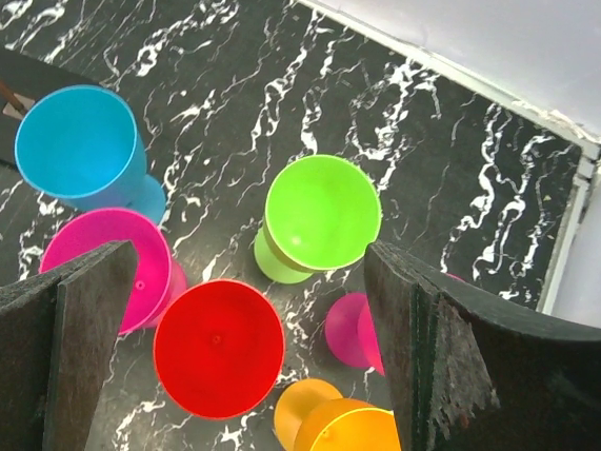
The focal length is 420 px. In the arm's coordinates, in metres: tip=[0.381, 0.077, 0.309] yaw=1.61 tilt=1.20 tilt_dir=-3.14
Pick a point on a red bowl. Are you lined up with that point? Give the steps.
Red bowl: pixel (219, 345)
Spot straight below the gripper: (234, 291)
Error right in the image ≈ -0.009 m
Error up in the image ≈ -0.036 m
Image right, in the arm's axes = (cos(yaw), sin(yaw)) = (cos(1.61), sin(1.61)) = (-0.039, 0.999)
Image up, in the arm's axes = (-sin(yaw), cos(yaw)) = (-0.999, -0.039)
Move = error right × image right + error up × image up = -0.009 × (-0.039, 0.999) + (-0.036) × (-0.999, -0.039) = (0.036, -0.008) m
New position = tip + move = (0.381, 0.077) + (0.036, -0.008) = (0.417, 0.069) m
Length of the move = √(0.036² + (-0.008)²) = 0.037 m
Lined up (within 0.02 m)? 0.037 ≥ 0.02, so no
